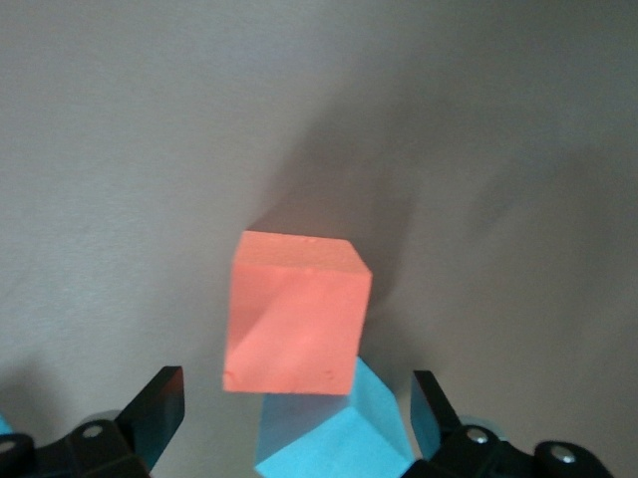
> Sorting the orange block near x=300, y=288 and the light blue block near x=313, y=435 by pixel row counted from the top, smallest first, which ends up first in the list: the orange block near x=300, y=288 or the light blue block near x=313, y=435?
The orange block.
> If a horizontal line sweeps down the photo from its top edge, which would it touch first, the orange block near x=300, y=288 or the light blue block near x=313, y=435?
The orange block.
